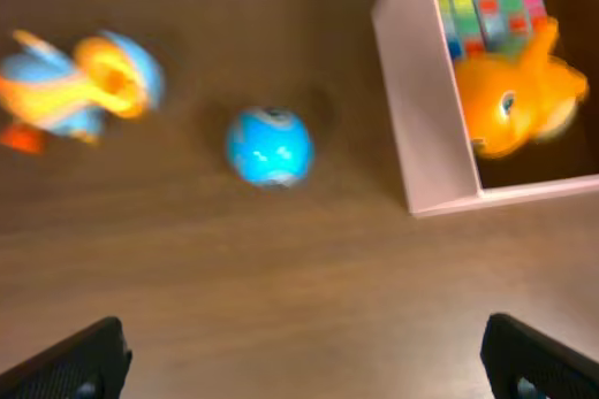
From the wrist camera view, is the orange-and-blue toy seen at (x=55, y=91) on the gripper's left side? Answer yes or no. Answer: Yes.
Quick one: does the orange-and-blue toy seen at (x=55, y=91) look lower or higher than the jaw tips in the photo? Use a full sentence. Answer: The orange-and-blue toy seen at (x=55, y=91) is higher in the photo.
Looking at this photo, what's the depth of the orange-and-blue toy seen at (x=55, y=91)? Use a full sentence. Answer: The camera is separated from the orange-and-blue toy seen at (x=55, y=91) by 25.9 centimeters.
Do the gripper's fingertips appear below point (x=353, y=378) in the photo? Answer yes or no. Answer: No.
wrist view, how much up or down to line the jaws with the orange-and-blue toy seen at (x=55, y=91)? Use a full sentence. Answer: Measured in the wrist cam image, the orange-and-blue toy seen at (x=55, y=91)'s vertical distance from the end effector's aim line is 2.9 centimeters up.
